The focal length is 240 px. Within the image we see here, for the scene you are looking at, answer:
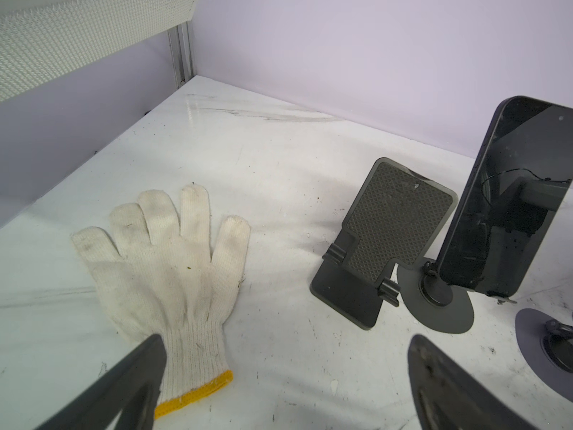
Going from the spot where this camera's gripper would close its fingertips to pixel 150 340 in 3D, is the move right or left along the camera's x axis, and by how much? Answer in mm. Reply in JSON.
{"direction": "left", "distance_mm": 51}

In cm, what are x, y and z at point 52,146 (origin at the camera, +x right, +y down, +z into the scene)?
(-30.3, -8.3, 31.7)

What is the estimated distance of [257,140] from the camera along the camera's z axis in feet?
1.273

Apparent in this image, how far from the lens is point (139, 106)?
43.8cm

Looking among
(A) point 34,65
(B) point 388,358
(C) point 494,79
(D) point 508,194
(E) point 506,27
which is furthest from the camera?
(C) point 494,79

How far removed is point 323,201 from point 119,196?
0.813ft

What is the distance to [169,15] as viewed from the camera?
0.257m

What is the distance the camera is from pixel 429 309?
0.826 feet

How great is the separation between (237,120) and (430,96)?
1.154ft

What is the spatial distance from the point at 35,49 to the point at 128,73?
283 mm

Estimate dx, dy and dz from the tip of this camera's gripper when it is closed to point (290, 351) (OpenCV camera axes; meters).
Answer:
(0.002, 0.062, 0.115)

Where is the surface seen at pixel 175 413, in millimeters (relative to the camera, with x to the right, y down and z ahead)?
(-79, 133, 176)

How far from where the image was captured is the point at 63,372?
18.1 cm

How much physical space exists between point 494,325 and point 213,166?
375 mm

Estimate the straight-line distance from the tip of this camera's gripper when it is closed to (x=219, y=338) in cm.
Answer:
12.9

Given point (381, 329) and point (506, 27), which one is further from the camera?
point (506, 27)

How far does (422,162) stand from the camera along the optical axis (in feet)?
1.368

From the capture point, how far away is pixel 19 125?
27.7 centimetres

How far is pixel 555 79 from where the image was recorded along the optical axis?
371mm

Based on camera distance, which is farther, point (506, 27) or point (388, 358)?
point (506, 27)

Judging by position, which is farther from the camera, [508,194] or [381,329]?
[381,329]

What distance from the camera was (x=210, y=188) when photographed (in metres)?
0.311

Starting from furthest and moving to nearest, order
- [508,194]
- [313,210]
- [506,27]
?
[506,27], [313,210], [508,194]

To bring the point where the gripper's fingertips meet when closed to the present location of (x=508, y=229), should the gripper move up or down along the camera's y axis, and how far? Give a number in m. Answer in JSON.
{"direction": "up", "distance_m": 0.038}

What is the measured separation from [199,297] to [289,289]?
8.5cm

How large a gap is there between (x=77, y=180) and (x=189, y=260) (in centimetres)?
18.1

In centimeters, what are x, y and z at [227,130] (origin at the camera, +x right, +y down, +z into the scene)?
(-9.4, -12.8, 39.1)
